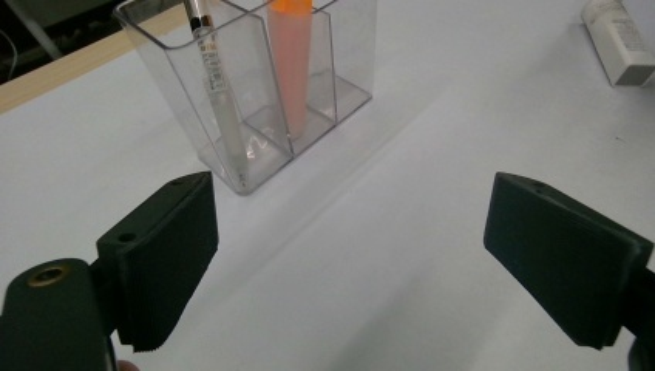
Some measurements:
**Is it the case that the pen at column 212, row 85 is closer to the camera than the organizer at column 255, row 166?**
Yes.

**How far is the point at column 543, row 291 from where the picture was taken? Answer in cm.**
8.4 centimeters, roughly.

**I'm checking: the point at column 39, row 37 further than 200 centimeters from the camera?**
No.

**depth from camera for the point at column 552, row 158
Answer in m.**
0.209 meters or so.

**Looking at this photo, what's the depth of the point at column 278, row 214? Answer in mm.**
It's 201 millimeters away.

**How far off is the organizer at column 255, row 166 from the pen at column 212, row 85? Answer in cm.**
Somewhere around 6.2 centimeters.

